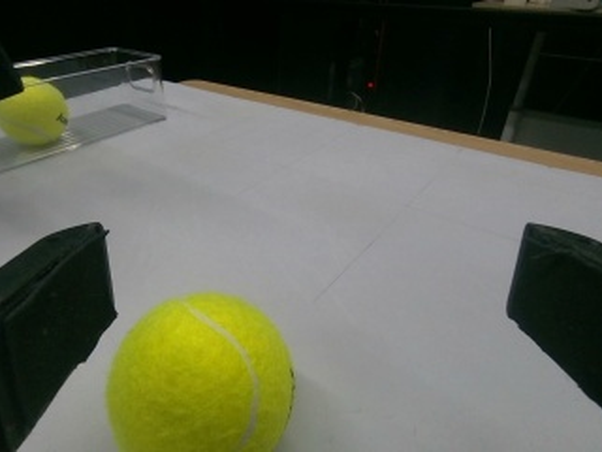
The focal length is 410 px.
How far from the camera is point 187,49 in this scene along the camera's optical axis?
1200 mm

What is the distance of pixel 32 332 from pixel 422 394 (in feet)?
0.545

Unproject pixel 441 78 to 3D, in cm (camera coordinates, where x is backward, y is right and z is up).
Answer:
(-158.2, 52.9, 56.1)

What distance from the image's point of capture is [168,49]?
1.147 m

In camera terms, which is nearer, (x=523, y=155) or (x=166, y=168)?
(x=166, y=168)

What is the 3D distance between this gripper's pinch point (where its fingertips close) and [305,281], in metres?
0.136

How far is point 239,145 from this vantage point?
422mm

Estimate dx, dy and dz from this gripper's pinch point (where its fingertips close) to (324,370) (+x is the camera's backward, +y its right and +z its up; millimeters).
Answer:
(-81, 9, -61)

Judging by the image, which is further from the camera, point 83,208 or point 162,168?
point 162,168

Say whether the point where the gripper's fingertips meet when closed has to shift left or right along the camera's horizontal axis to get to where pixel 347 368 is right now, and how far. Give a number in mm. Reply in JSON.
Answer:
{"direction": "right", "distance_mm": 20}

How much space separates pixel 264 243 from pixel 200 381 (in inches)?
6.45

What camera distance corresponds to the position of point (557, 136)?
4.625 feet

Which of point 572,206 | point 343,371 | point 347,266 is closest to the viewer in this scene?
point 343,371

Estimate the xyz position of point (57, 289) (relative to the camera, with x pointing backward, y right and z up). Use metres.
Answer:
(-0.068, -0.042, -0.011)

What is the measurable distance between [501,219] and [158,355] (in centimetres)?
27.6

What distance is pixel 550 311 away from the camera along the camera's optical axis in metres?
0.082

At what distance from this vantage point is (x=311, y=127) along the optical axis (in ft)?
1.552

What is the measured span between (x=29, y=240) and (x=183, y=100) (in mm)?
339

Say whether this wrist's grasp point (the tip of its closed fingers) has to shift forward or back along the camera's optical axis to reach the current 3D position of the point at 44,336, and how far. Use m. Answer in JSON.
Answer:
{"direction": "back", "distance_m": 0.048}

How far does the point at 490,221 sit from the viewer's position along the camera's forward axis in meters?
0.312

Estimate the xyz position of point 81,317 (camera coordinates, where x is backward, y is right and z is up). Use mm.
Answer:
(-77, -43, -18)

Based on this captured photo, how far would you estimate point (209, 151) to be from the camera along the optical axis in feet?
1.338

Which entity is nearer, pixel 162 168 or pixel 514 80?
pixel 162 168

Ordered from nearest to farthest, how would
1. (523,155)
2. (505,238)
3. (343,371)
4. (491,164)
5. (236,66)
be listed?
(343,371), (505,238), (491,164), (523,155), (236,66)

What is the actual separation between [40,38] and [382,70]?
1.343 meters

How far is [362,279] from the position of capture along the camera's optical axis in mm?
250

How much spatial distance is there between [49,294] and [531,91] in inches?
64.33
